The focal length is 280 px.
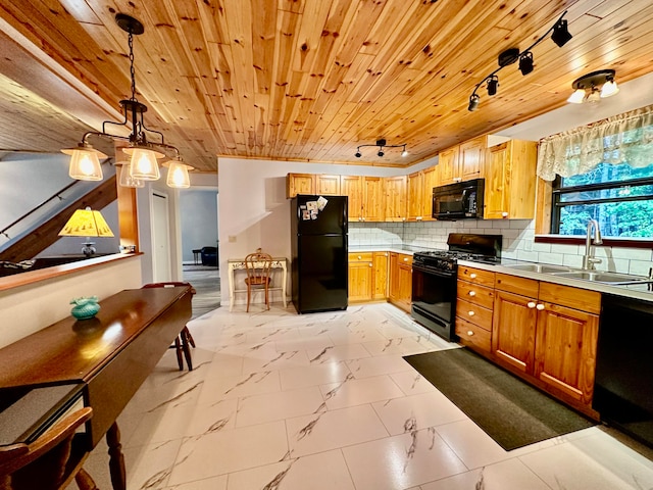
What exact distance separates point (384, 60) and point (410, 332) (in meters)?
2.93

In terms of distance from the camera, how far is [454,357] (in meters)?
2.84

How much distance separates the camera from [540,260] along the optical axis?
2828 millimetres

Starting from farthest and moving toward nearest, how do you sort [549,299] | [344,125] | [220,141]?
[220,141] > [344,125] > [549,299]

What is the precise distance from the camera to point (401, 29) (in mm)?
1637

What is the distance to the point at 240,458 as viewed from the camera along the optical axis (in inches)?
63.7

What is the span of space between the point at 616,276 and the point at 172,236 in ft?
20.4

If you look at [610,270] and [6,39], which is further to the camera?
[610,270]

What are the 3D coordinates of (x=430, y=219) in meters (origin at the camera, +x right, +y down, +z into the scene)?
(1.54, -0.37, 4.12)

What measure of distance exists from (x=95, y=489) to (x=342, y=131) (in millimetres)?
3493

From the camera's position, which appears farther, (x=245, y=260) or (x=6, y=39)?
(x=245, y=260)

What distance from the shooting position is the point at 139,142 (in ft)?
5.54

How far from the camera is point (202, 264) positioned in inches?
358

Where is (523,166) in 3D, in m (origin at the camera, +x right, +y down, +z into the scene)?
(2.04, -0.80, 2.85)

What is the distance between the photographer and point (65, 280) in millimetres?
1931

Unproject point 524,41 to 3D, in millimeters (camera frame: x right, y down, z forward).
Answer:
(1256, -1288, 1748)

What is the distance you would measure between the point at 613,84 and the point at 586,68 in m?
0.23

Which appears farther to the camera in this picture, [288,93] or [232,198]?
[232,198]

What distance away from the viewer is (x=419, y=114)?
2.91m

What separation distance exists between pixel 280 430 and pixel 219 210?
11.6 feet

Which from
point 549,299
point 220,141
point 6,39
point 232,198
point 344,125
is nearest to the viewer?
point 6,39

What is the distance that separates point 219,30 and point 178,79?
76 centimetres

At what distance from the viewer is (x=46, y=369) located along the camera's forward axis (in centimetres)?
116
